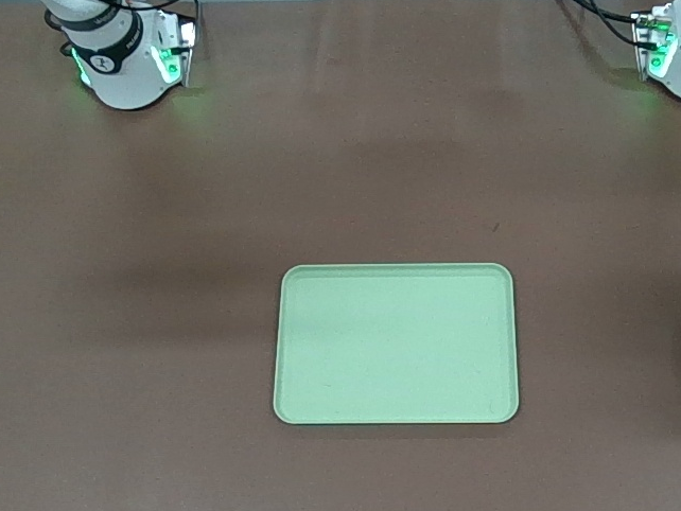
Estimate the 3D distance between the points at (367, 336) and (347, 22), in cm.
64.3
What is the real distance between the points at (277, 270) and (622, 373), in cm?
59.0
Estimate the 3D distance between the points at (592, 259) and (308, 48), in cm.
67.5
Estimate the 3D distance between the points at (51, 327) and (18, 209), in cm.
24.1
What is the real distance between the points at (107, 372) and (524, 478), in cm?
68.1
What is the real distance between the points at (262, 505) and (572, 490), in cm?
46.4
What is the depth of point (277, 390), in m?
1.104
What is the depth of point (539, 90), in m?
1.307
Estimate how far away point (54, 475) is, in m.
1.068
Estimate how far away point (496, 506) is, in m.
1.039
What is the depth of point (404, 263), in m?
1.180
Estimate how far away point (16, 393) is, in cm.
111.6
